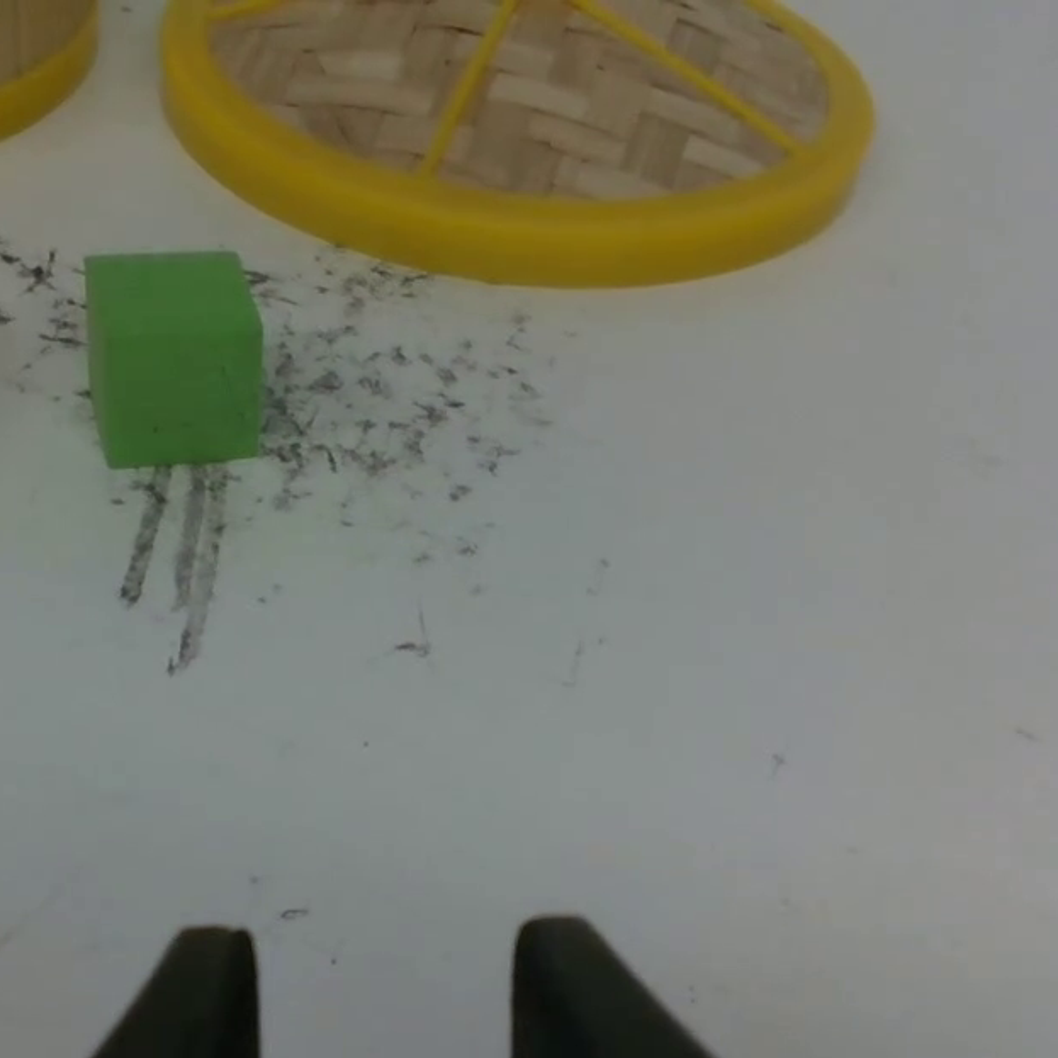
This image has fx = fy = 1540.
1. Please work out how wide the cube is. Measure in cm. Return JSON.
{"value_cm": 3.7}
